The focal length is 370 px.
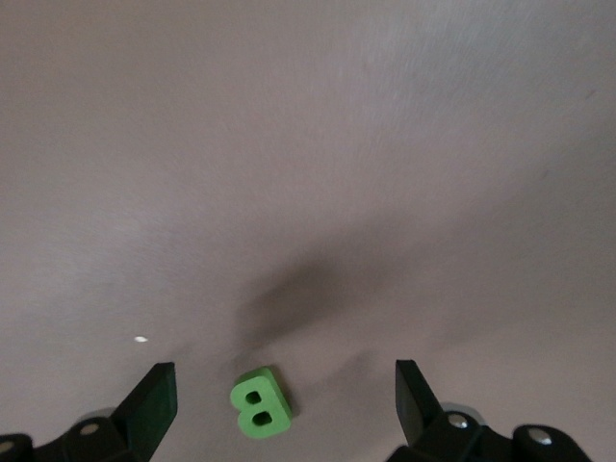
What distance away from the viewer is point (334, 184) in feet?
0.551

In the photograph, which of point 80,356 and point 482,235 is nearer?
point 482,235

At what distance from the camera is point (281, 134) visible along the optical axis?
16.6 cm

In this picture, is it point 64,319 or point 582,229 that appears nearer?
point 582,229

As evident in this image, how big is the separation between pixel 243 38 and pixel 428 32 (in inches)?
3.11

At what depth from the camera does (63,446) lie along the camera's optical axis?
97 millimetres

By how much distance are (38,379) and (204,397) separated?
0.089 metres

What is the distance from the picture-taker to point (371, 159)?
165 millimetres

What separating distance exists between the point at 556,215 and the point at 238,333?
15.7 centimetres

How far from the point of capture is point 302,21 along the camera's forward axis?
157mm

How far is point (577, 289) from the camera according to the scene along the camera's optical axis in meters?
0.169

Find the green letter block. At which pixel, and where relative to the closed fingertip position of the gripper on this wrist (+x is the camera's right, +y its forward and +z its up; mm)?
[259,403], offset (-14, 14, -23)

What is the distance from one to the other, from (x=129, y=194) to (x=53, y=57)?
0.226ft

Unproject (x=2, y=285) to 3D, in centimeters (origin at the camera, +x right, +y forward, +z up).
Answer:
(-15.5, 18.6, -2.7)

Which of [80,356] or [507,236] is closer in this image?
[507,236]

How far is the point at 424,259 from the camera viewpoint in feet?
0.561

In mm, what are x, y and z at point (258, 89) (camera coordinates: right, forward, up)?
(-23, 163, 63)

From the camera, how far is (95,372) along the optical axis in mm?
191
